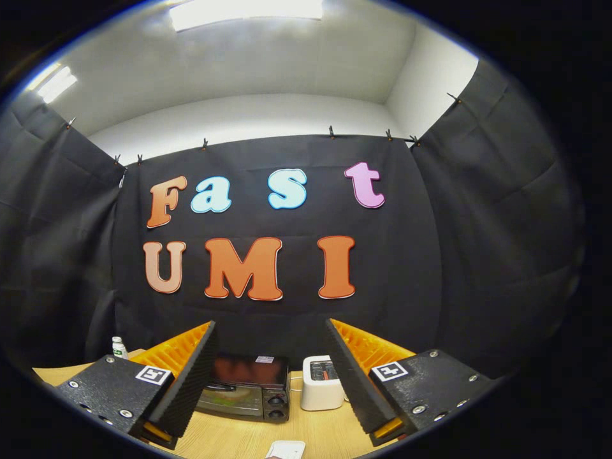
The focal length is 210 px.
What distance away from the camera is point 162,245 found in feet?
2.822

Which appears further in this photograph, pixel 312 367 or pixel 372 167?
pixel 372 167

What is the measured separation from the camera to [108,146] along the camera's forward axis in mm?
1679

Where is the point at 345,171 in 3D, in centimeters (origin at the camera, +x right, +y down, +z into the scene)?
(21.0, -34.3, 103.1)

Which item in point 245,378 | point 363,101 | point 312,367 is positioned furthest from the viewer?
point 363,101

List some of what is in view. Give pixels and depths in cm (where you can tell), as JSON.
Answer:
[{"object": "toaster oven", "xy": [247, 387], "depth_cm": 30.9}, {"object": "small bottle", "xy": [118, 347], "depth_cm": 33.5}, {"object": "desk", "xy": [240, 440]}, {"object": "white pop-up toaster", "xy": [322, 382], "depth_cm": 36.8}]

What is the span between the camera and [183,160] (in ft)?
3.495

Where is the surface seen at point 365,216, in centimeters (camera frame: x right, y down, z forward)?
(27.6, -7.0, 93.6)

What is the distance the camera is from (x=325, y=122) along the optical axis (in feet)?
6.340

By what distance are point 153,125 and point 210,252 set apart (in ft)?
7.992

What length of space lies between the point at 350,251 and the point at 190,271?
0.718 meters

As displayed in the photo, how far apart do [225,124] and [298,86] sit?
1.106m

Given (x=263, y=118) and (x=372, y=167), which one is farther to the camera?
(x=263, y=118)

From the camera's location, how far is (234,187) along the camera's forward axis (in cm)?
97.7

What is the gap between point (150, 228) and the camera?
893 millimetres

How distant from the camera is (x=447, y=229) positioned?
0.870m

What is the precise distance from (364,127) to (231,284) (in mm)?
2164

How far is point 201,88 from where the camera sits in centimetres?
175.9
